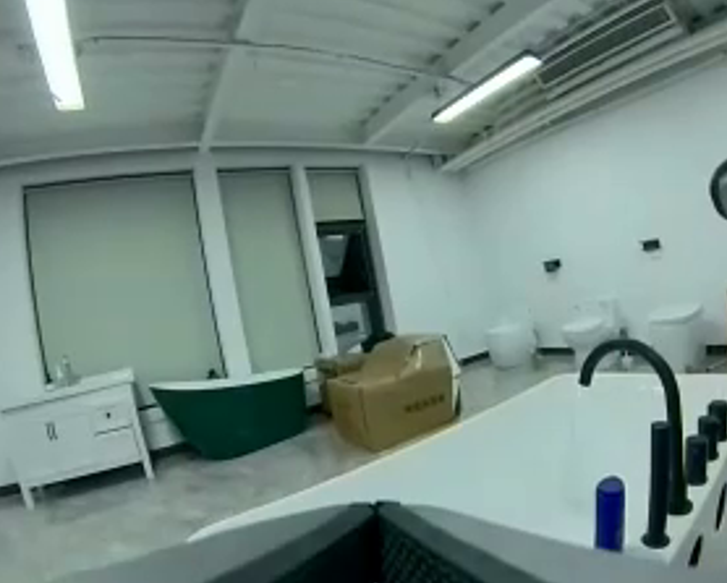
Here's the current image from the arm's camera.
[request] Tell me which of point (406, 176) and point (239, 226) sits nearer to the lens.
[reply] point (239, 226)
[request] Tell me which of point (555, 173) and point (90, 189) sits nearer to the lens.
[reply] point (90, 189)
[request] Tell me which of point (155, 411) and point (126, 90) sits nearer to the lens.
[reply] point (126, 90)
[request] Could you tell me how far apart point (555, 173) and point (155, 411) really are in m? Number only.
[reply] 4.44
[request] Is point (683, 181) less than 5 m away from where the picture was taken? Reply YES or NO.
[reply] YES
